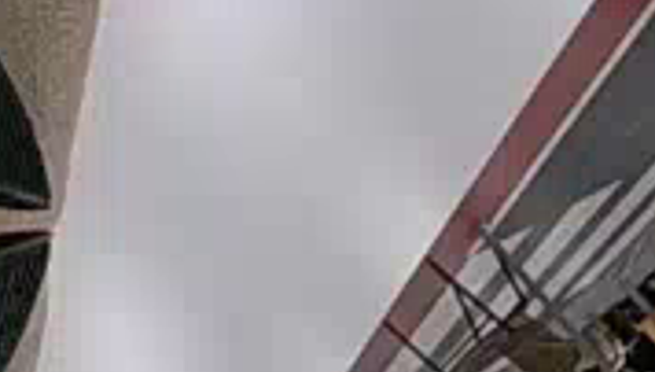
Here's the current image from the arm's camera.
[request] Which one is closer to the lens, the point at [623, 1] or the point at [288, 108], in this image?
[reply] The point at [288, 108]
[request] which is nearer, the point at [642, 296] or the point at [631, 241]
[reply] The point at [631, 241]
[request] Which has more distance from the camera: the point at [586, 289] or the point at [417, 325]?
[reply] The point at [586, 289]
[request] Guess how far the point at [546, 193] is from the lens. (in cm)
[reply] About 415 cm
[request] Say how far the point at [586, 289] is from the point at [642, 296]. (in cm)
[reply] About 187 cm
